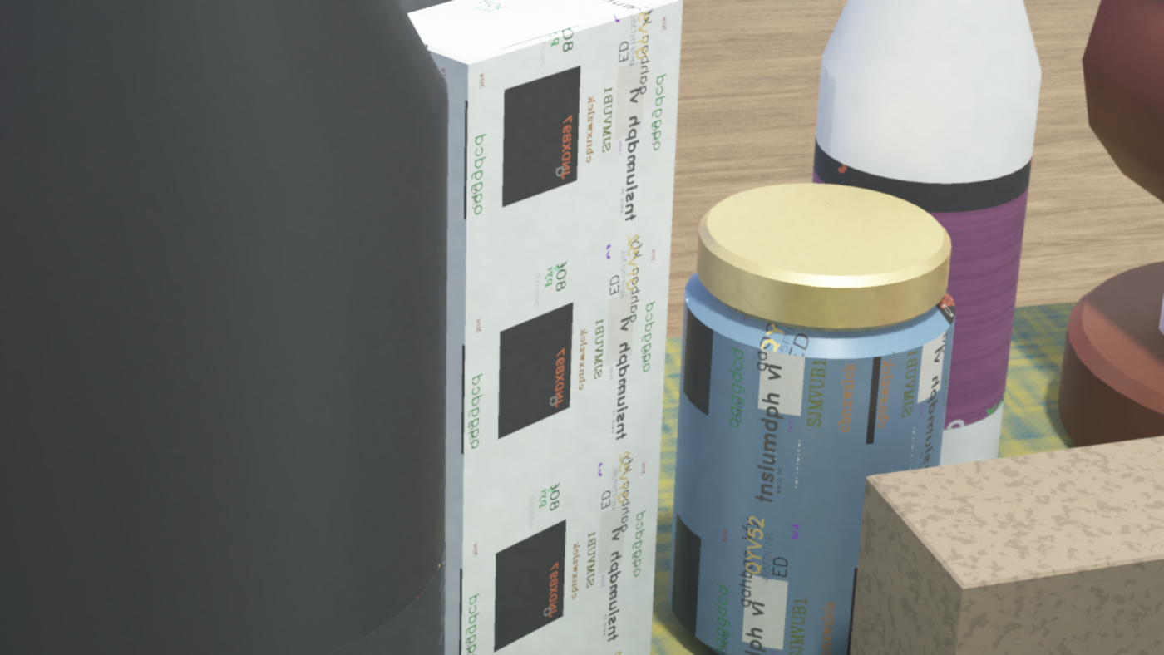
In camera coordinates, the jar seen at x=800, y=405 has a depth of six hundred twenty millimetres.
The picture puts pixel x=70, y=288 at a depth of three hundred forty-four millimetres.
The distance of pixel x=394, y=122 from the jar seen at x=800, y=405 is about two hundred seventy-seven millimetres.
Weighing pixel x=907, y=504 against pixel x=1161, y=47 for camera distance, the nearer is pixel x=907, y=504.
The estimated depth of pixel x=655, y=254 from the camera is five hundred ninety-nine millimetres.
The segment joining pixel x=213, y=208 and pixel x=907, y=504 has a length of two hundred ninety-four millimetres.
